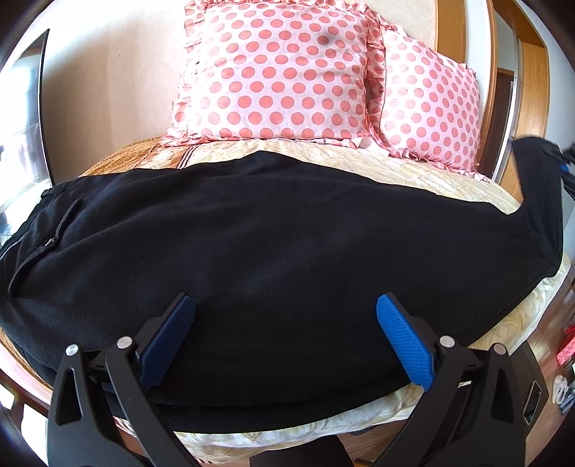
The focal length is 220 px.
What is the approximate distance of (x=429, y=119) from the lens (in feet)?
1.329

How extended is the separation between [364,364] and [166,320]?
0.292 ft

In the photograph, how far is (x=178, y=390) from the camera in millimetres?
68

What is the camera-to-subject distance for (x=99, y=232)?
11.8 centimetres

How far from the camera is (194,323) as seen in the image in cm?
9.6

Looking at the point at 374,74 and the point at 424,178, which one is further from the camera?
the point at 374,74

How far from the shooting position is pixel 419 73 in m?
0.361

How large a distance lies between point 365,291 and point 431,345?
0.059 m

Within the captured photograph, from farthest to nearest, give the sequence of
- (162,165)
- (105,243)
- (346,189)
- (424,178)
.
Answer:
(424,178), (162,165), (346,189), (105,243)

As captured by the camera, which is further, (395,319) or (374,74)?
(374,74)

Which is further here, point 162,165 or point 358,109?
point 358,109

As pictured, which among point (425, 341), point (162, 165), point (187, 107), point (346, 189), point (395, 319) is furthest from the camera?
point (187, 107)

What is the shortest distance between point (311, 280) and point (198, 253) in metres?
0.072

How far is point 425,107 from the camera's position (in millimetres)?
395

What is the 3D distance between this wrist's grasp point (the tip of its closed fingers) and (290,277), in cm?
1.3

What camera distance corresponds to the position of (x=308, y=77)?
375 millimetres

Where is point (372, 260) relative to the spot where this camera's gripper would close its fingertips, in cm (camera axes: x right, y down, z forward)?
(5.6, -1.8, 0.7)

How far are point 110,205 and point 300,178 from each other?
18.1 centimetres

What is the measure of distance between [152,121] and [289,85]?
388mm

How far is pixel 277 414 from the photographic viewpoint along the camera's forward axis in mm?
69

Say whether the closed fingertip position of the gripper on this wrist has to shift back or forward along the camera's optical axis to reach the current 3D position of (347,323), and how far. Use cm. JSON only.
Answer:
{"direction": "back", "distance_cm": 2.8}

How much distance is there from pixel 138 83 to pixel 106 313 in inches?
24.88

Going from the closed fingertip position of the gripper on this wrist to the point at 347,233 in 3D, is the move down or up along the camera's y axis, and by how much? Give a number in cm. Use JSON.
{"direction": "up", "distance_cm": 3.6}

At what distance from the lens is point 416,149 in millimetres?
452

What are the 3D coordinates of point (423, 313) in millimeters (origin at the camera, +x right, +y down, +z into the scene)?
(80, 46, 106)

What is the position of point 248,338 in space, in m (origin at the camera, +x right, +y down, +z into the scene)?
(-0.018, 0.048, 0.093)

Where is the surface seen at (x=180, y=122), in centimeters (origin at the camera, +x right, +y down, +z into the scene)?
(-25.4, -26.6, 43.2)
